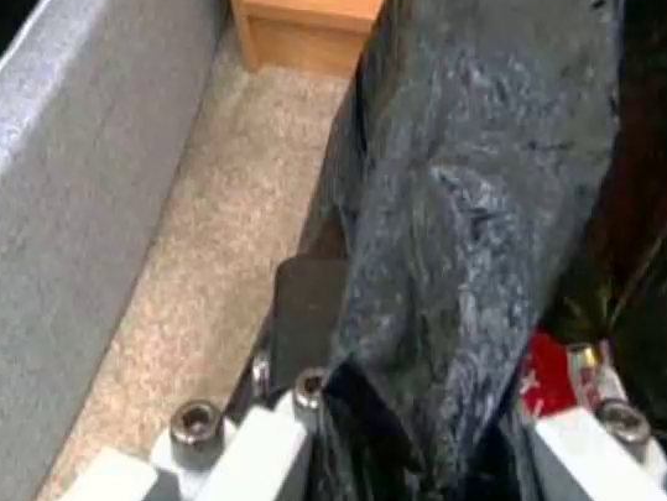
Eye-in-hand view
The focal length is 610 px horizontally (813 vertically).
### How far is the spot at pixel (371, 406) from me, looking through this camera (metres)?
0.095m.

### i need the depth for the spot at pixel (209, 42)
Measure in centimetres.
60.8cm.

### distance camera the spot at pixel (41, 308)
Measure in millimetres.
407mm.

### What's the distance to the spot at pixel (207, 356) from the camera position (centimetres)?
48.4cm.

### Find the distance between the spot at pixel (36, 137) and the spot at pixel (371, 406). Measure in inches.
14.0in.

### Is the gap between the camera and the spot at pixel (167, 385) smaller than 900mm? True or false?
True.

